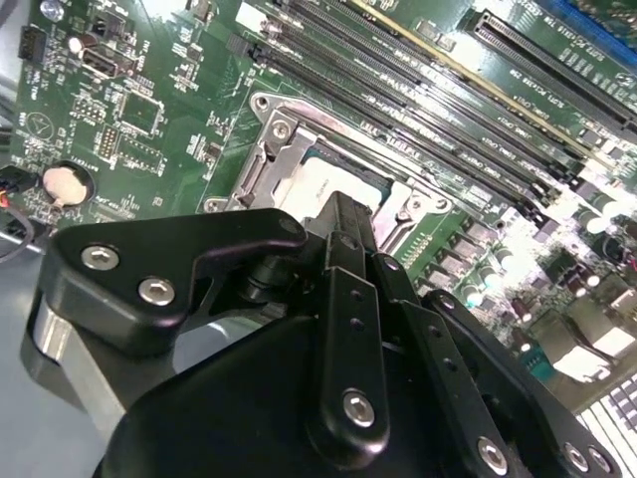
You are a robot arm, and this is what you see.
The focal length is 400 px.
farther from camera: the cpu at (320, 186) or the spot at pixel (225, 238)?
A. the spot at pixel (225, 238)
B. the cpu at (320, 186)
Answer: B
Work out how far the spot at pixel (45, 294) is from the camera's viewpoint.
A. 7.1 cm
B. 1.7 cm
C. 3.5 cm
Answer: A
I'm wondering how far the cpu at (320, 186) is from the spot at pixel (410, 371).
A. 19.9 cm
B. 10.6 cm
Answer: B
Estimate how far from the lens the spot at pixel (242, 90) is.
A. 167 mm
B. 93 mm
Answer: A
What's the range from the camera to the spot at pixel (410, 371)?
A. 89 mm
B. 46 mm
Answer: A
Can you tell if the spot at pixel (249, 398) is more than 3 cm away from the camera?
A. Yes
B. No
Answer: A
